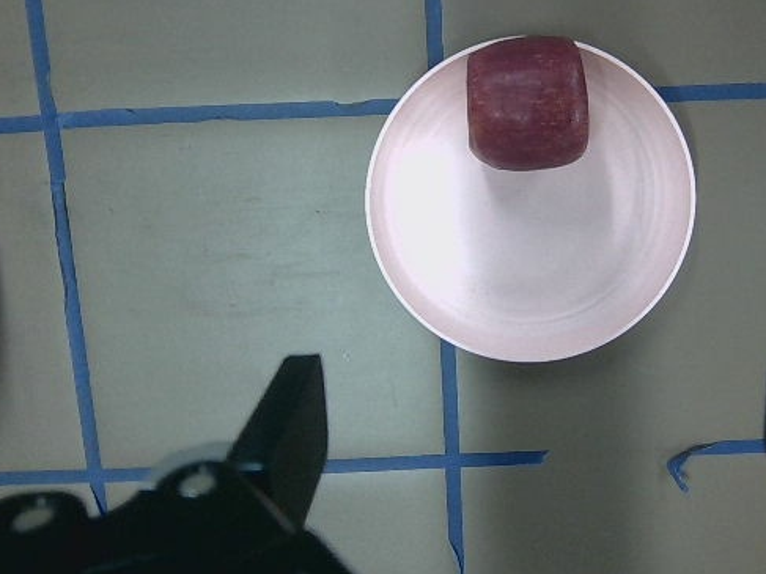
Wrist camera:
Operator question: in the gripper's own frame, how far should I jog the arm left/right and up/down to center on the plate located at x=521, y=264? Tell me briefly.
The gripper should go 0.1 centimetres right and 6.8 centimetres down.
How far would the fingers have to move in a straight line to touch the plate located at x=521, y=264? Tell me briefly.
My estimate: 30.8 centimetres.
